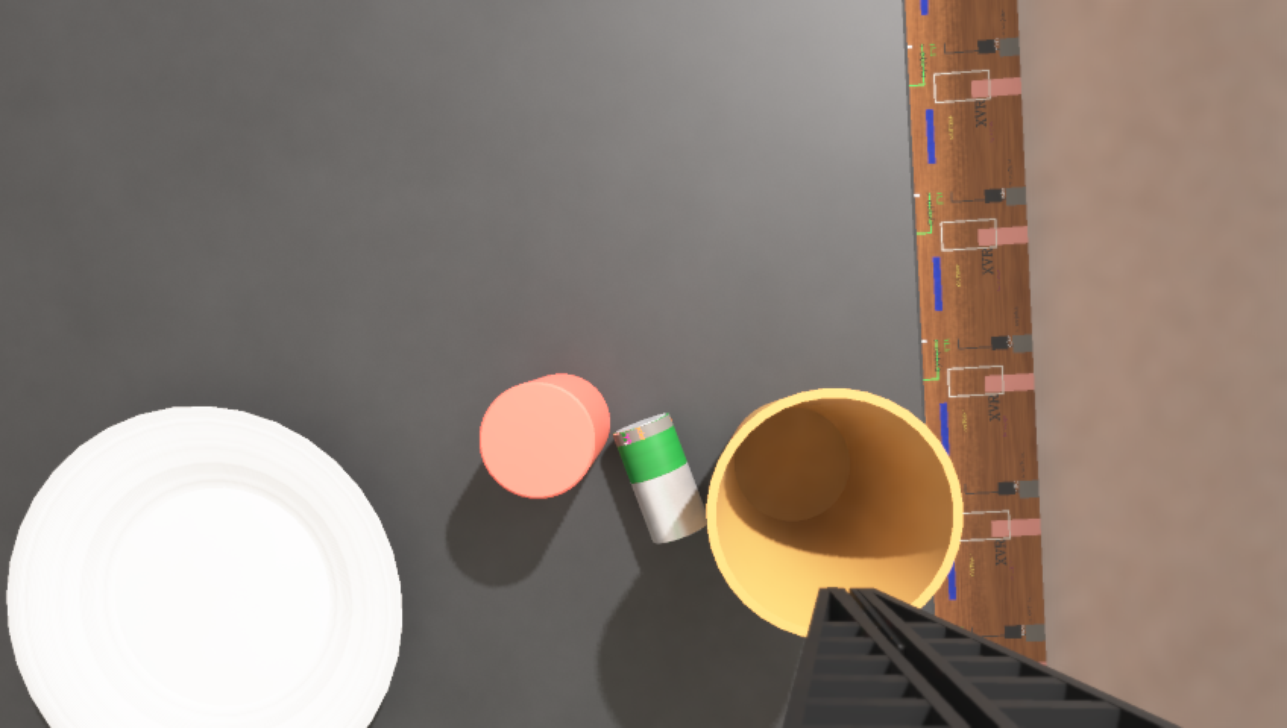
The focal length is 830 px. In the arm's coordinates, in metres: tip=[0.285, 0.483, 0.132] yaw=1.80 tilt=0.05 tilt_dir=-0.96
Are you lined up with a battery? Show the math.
Battery: at (660, 478)
Going straight down, the gripper lands at: (753, 461)
Offset right in the picture ≈ -0.040 m
Offset up in the picture ≈ -0.005 m
Picture right, in the arm's axes = (cos(yaw), sin(yaw)) = (cos(1.80), sin(1.80)) = (-0.227, 0.974)
Picture up, in the arm's axes = (-sin(yaw), cos(yaw)) = (-0.974, -0.227)
Move = offset right × picture right + offset up × picture up = -0.040 × (-0.227, 0.974) + (-0.005) × (-0.974, -0.227) = (0.014, -0.038) m
Target = tip + move = (0.285, 0.483) + (0.014, -0.038) = (0.299, 0.445) m
Length of the move = √(0.014² + (-0.038)²) = 0.040 m
Lined up (within 0.02 m)? 0.040 ≥ 0.02, so no
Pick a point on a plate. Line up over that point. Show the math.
Plate: at (204, 581)
Going straight down, the gripper lands at: (753, 461)
Offset right in the picture ≈ -0.248 m
Offset up in the picture ≈ -0.060 m
Picture right, in the arm's axes = (cos(yaw), sin(yaw)) = (cos(1.80), sin(1.80)) = (-0.227, 0.974)
Picture up, in the arm's axes = (-sin(yaw), cos(yaw)) = (-0.974, -0.227)
Move = offset right × picture right + offset up × picture up = -0.248 × (-0.227, 0.974) + (-0.060) × (-0.974, -0.227) = (0.115, -0.228) m
Target = tip + move = (0.285, 0.483) + (0.115, -0.228) = (0.400, 0.255) m
Length of the move = √(0.115² + (-0.228)²) = 0.255 m
Lined up before the move (within 0.02 m)? 0.255 ≥ 0.02, so no
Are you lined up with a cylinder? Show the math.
Cylinder: at (544, 434)
Going straight down, the gripper lands at: (753, 461)
Offset right in the picture ≈ -0.083 m
Offset up in the picture ≈ 0.017 m
Picture right, in the arm's axes = (cos(yaw), sin(yaw)) = (cos(1.80), sin(1.80)) = (-0.227, 0.974)
Picture up, in the arm's axes = (-sin(yaw), cos(yaw)) = (-0.974, -0.227)
Move = offset right × picture right + offset up × picture up = -0.083 × (-0.227, 0.974) + 0.017 × (-0.974, -0.227) = (0.002, -0.085) m
Target = tip + move = (0.285, 0.483) + (0.002, -0.085) = (0.287, 0.398) m
Length of the move = √(0.002² + (-0.085)²) = 0.085 m
Lined up (within 0.02 m)? 0.085 ≥ 0.02, so no
